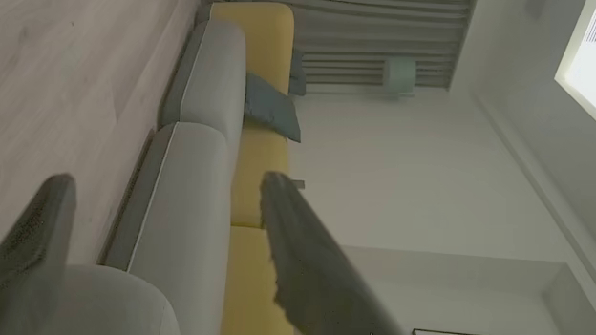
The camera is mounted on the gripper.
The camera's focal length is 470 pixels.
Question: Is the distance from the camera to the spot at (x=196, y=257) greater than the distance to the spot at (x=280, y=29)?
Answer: no

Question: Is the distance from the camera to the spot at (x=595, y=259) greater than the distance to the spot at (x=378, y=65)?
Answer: no

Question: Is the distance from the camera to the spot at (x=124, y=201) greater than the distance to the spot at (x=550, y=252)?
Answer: no

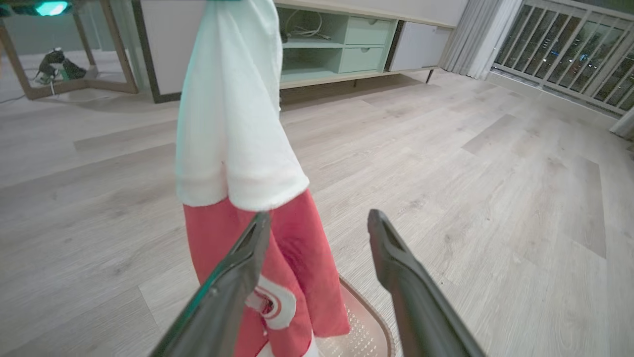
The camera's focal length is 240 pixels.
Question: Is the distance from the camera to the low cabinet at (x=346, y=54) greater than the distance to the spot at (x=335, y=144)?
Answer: yes

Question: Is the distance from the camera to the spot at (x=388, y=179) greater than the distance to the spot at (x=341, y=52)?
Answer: no

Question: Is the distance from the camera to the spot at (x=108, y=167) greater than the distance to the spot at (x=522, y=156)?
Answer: no

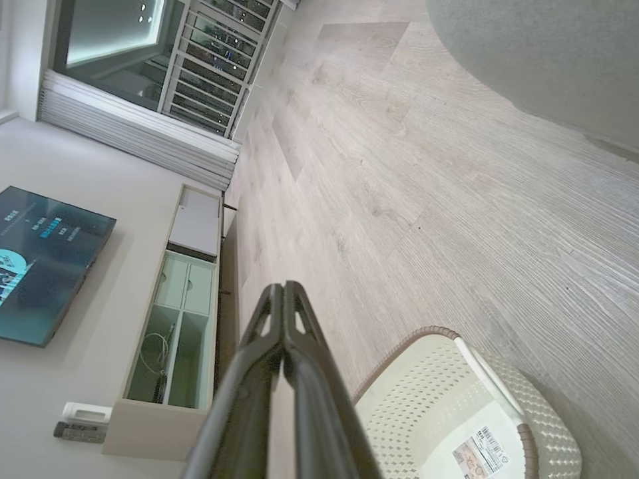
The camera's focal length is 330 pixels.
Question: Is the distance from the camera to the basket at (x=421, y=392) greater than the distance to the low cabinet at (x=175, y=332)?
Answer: no

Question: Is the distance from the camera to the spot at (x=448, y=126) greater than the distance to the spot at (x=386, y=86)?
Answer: no

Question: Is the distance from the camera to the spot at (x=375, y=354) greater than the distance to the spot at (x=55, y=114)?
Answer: no

